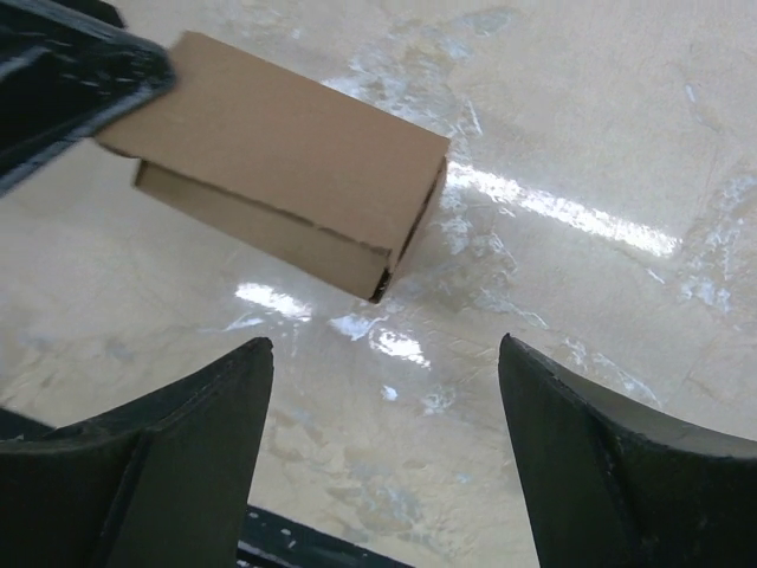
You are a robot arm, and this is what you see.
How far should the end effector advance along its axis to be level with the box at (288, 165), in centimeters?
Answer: About 4.9 centimeters.
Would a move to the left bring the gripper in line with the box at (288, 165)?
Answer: Yes.
